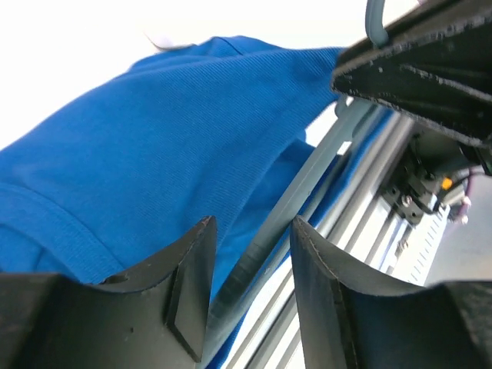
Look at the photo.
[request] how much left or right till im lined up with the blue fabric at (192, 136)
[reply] left 4.1 centimetres
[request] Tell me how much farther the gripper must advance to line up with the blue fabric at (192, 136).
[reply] 7.7 centimetres
